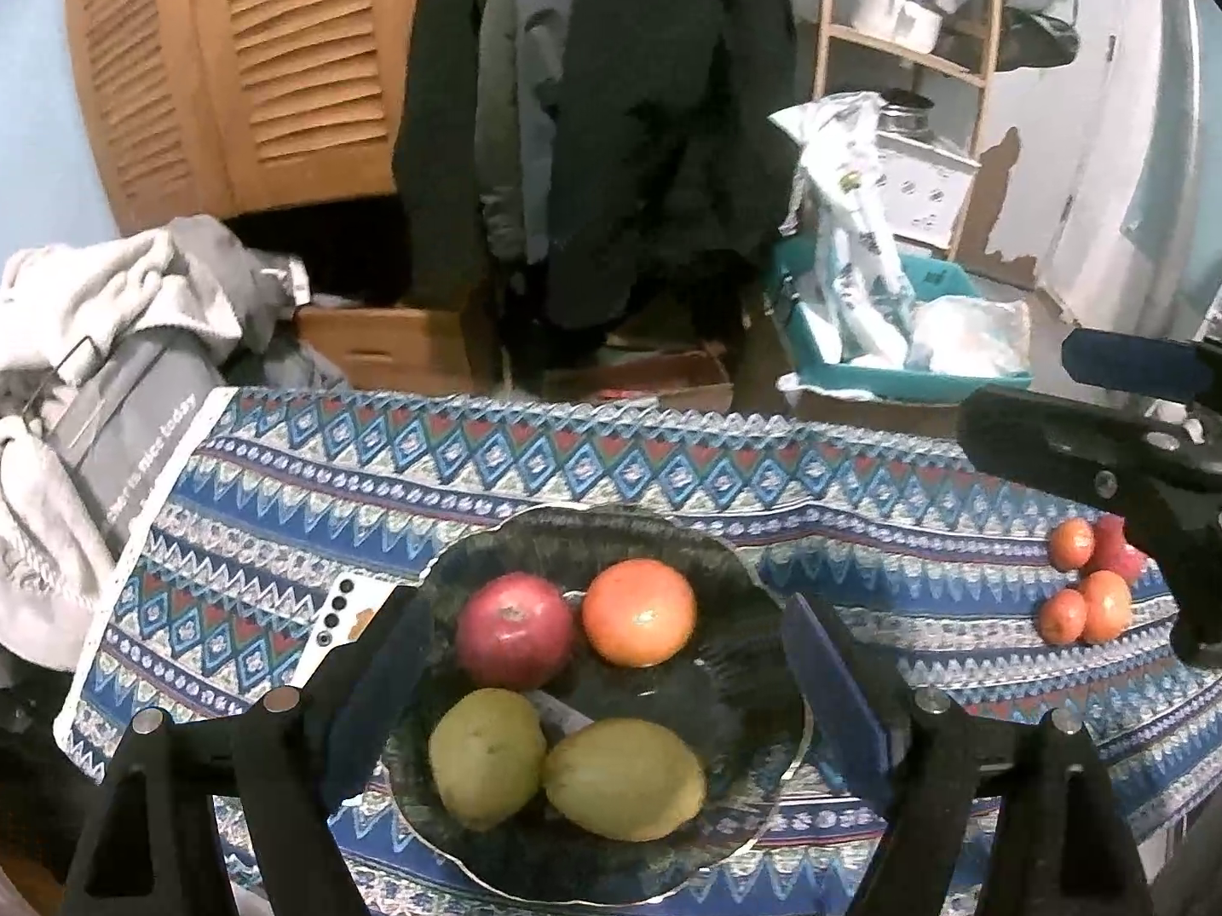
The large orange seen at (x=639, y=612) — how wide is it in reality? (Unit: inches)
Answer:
2.6
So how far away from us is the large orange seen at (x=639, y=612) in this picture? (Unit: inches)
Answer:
11.1
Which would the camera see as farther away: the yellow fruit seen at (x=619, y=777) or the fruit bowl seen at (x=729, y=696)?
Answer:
fruit bowl
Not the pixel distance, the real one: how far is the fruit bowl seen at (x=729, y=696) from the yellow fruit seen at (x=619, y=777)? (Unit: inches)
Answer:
3.8
